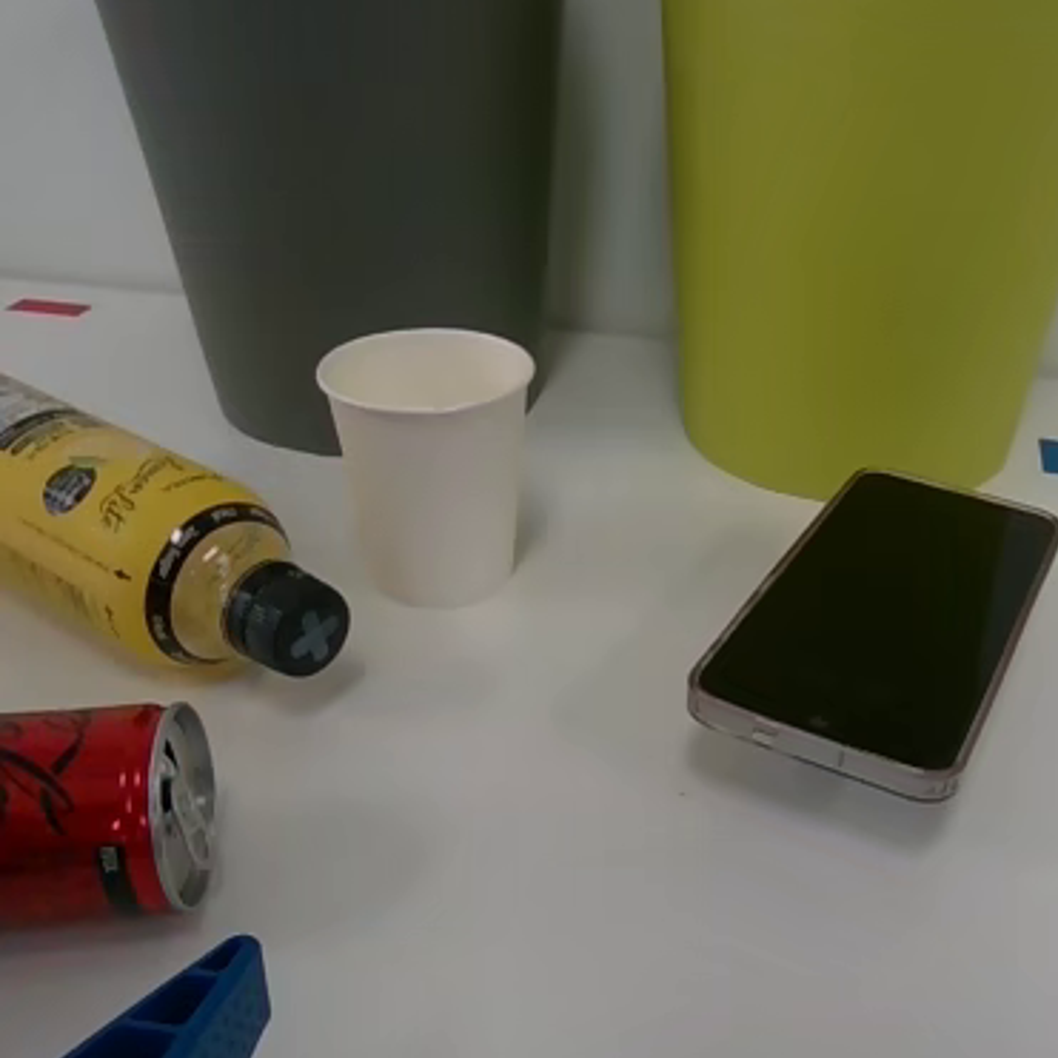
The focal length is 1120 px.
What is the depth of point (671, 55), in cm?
42.7
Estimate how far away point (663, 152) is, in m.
0.58
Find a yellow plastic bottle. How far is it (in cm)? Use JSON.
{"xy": [141, 551], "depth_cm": 33.3}
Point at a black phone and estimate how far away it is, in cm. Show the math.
Location: (876, 628)
Edge pixels: (768, 575), (1005, 673)
Apparent size = sqrt((1005 - 768)**2 + (673 - 575)**2) = 256 px
True size ~ 8.1 cm
Depth = focal length * true size / apparent size = 1120 * 8.1 / 256 = 35.4 cm
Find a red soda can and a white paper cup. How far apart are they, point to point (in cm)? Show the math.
Red soda can: pixel (92, 811), depth ~ 25.3 cm
White paper cup: pixel (432, 460), depth ~ 36.3 cm
Gap in the image plane ~ 11.0 cm
Depth gap = 36.3 - 25.3 = 11.0 cm
Distance = sqrt(gap in the image plane**2 + depth gap**2) = sqrt(11.0**2 + 11.0**2) = 15.6 cm
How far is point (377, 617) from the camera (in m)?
0.40
